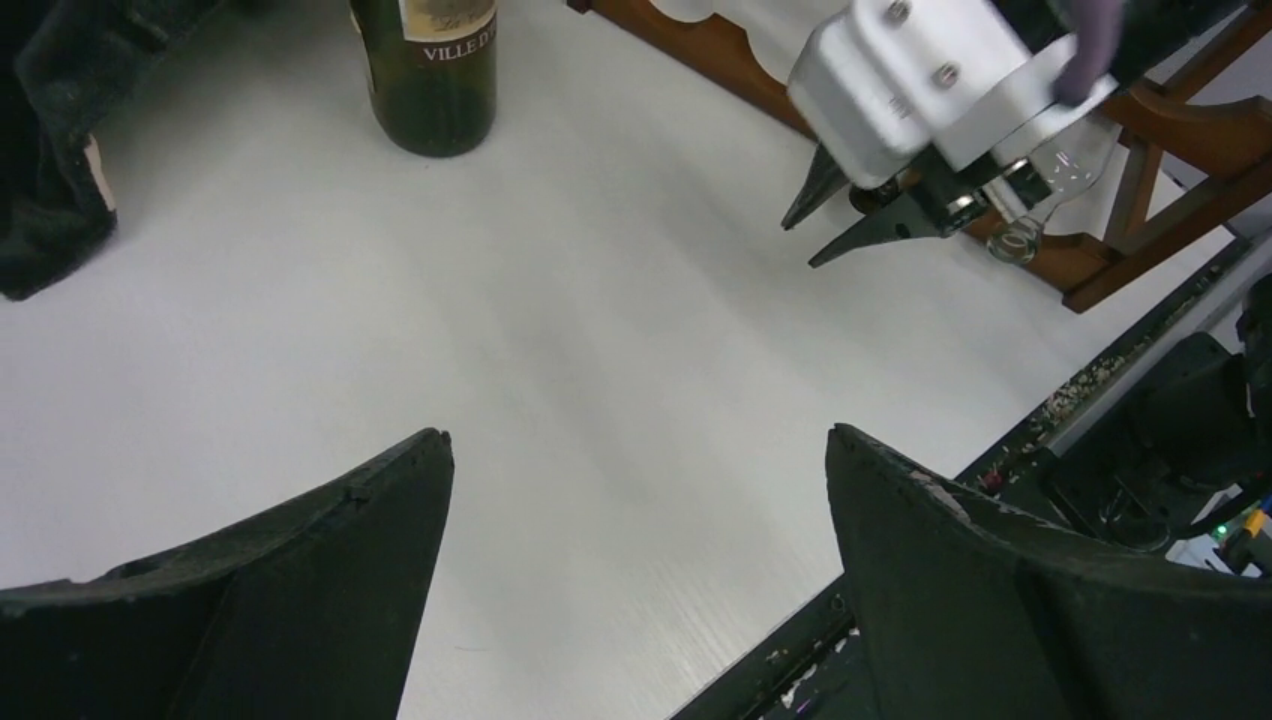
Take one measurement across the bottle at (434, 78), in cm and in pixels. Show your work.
True size ≈ 6.7 cm
Endpoints: (369, 78), (495, 78)
Size in the image = 495 - 369 = 126 px
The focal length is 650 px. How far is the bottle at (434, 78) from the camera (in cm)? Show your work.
Distance = focal length * true size / size in the image = 650 * 6.7 / 126 = 34.6 cm
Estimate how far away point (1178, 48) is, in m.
0.204
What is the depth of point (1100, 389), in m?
0.417
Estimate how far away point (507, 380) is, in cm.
34.2
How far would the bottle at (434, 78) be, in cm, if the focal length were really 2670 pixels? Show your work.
Distance = focal length * true size / size in the image = 2670 * 6.7 / 126 = 142.0 cm
